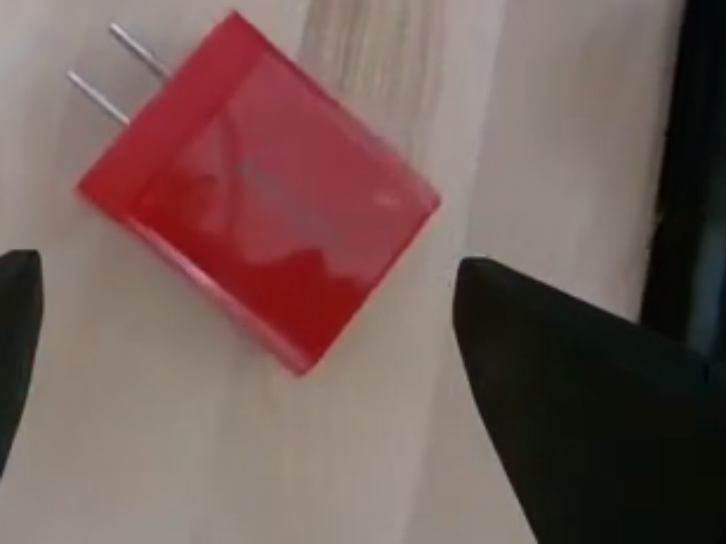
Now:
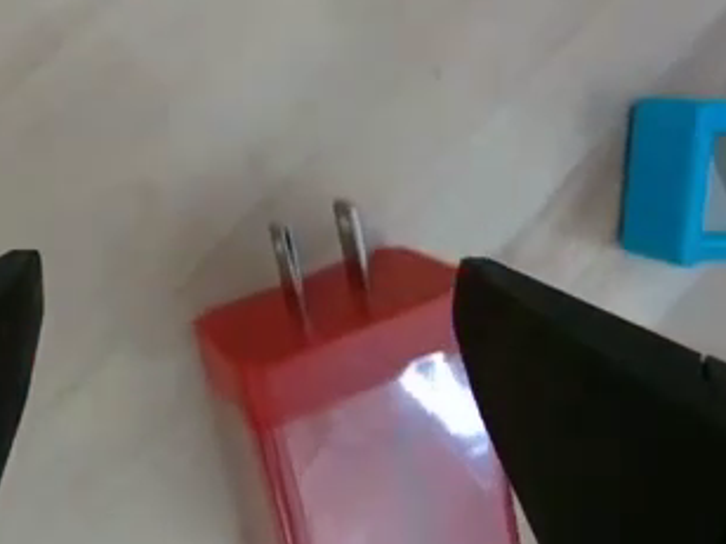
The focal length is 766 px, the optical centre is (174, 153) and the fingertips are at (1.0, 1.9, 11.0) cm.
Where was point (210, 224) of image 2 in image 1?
[47, 112]
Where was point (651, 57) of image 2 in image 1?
out of view
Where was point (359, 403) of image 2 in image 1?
[202, 145]
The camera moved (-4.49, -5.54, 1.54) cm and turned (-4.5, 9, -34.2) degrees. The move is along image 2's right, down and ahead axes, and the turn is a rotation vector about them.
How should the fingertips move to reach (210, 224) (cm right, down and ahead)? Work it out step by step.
Match in image 1: (47, 112)
Lens distortion: small
Without the rotation = (47, 112) rotated by (4.5, -9, 34.2) degrees = (-10, -51)
Disparity in y = -51 - 224 = -275 px
Pixels from centre = -51 - 153 = -204 px
Depth = (focal length * move down - pixels from centre * move ahead) / disparity = (766 * (-5.54) - (-204) * 1.54) / (-275) = (-4243.64 - (-314.16)) / (-275) = -3929.48 / (-275) = 14.3 cm
Right of the camera = (x - centre x) * depth / focal length = (210 - 174) * 14.3 / 766 = 0.7 cm
Down from the camera = (y - centre y) * depth / focal length = (224 - 153) * 14.3 / 766 = 1.3 cm
From the fingertips = (right, down, depth) - fingertips = (0.7, 1.3, 14.3) - (1.0, 1.9, 11.0) = (-0.3, -0.6, 3.3) cm
Would the fingertips close on that exact spot? no
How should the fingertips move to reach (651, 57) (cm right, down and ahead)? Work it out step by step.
Match in image 1: out of view, so can't triangulate
Depth by eye ~ 17.0 cm
Right of the camera = (x - centre x) * depth / focal length = (651 - 174) * 17.0 / 766 = 10.6 cm
Down from the camera = (y - centre y) * depth / focal length = (57 - 153) * 17.0 / 766 = -2.1 cm
From the fingertips = (right, down, depth) - fingertips = (10.6, -2.1, 17.0) - (1.0, 1.9, 11.0) = (9.6, -4.0, 6.0) cm
Would the fingertips close on that exact spot? no
